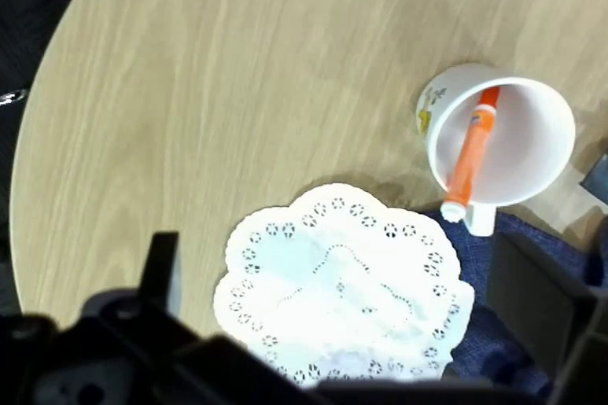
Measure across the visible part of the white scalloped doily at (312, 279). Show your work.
Real span: about 22.8 cm
Endpoints: (227, 244), (459, 340)
Span in pixels = sqrt((459 - 227)^2 + (340 - 244)^2) = 251 px
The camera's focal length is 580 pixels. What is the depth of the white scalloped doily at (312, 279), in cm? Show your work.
Depth = focal length * real span / span in pixels = 580 * 22.8 / 251 = 52.7 cm
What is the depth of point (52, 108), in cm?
50.0
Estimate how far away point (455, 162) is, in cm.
44.7
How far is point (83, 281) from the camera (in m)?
0.570
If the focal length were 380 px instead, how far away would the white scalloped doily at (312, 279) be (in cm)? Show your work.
Depth = focal length * real span / span in pixels = 380 * 22.8 / 251 = 34.5 cm
